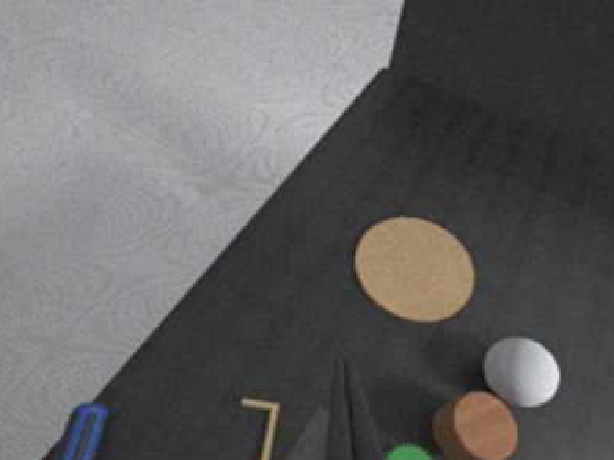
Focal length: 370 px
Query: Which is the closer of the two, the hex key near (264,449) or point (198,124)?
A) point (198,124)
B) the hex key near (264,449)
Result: B)
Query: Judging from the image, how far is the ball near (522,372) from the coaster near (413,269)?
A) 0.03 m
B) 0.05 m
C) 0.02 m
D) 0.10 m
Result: D)
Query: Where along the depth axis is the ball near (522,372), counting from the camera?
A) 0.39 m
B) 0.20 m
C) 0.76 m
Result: B)
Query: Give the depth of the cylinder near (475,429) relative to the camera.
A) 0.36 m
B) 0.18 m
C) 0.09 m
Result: B)
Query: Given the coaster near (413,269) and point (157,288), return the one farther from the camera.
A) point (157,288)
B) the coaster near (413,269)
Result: A)
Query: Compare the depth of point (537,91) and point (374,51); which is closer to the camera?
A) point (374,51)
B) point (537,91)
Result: B)
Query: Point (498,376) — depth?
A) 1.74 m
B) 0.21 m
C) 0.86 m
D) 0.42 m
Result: B)
